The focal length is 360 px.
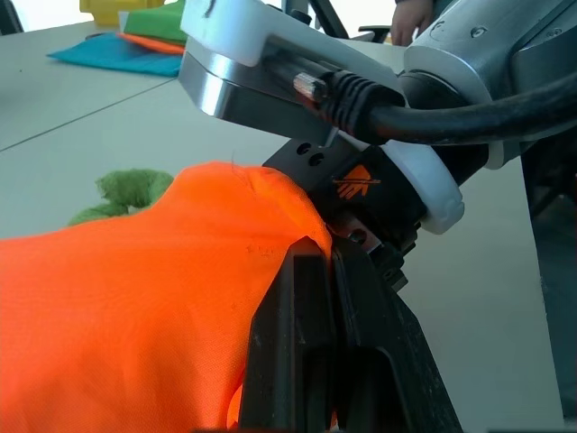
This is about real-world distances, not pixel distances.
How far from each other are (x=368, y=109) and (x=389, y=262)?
0.200 ft

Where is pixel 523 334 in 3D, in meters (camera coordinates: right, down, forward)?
(0.115, 0.056, 0.170)

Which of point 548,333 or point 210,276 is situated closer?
point 210,276

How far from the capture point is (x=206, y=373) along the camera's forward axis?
89 millimetres

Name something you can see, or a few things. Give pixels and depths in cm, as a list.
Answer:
- orange fabric (135,288): 10.6 cm

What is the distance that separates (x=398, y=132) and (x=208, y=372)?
0.07m

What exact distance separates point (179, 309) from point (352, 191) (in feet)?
0.21

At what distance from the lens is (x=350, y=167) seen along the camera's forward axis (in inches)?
4.43

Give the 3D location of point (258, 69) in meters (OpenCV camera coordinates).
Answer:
(-0.007, -0.035, 0.082)

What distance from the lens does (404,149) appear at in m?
0.10

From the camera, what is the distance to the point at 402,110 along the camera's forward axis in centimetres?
6.4

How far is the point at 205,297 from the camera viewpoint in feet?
0.33

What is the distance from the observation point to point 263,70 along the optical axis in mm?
83

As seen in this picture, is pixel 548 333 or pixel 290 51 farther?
pixel 548 333

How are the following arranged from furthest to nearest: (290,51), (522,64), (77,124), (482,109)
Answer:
(77,124)
(522,64)
(290,51)
(482,109)

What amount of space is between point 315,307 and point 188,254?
0.06 m

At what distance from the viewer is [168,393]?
0.09m

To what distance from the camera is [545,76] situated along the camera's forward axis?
0.330 feet
